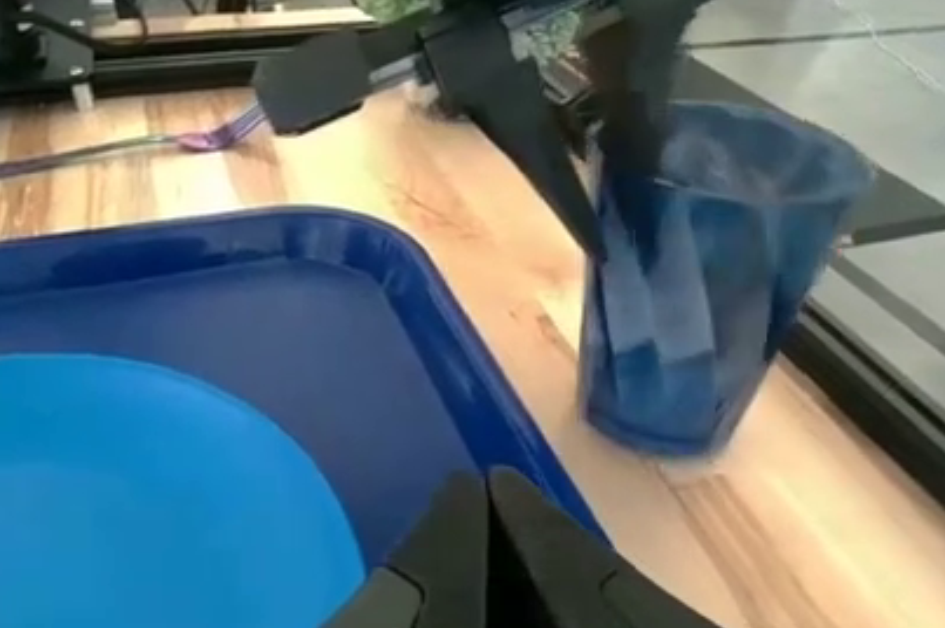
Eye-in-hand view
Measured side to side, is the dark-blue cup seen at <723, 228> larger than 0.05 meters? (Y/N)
Y
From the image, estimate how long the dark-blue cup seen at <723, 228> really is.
About 0.126 meters, I think.
